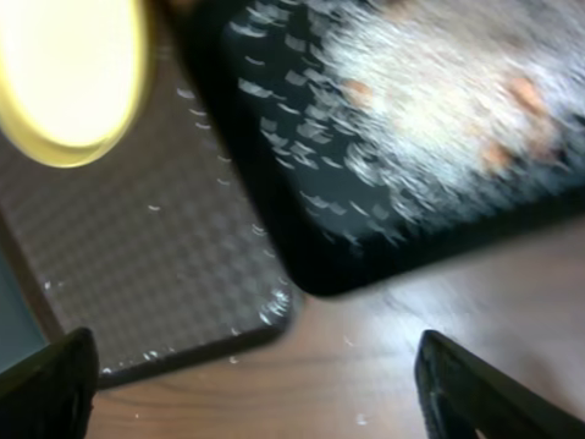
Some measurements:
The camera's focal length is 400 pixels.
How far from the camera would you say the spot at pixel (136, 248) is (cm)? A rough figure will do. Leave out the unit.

32

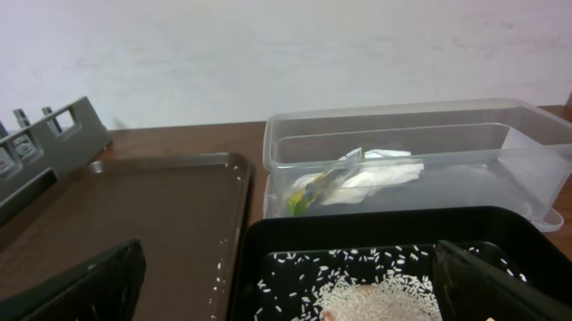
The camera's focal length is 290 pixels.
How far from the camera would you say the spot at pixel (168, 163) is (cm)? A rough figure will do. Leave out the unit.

47

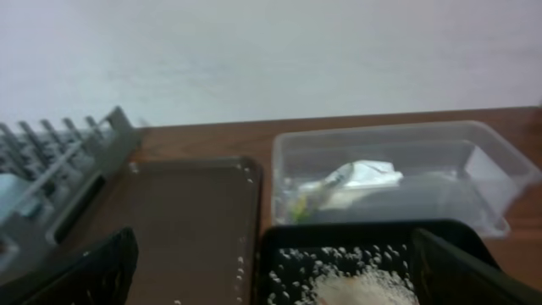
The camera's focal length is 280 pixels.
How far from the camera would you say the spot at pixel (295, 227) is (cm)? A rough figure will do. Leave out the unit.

36

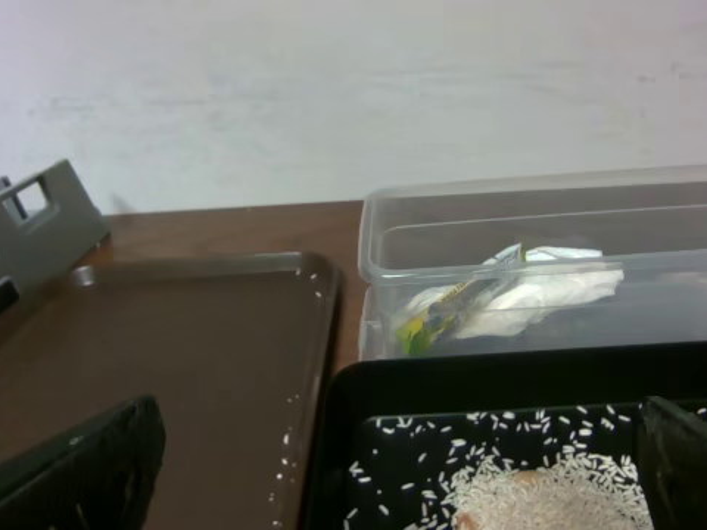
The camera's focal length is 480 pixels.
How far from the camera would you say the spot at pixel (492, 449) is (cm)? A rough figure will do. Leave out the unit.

27

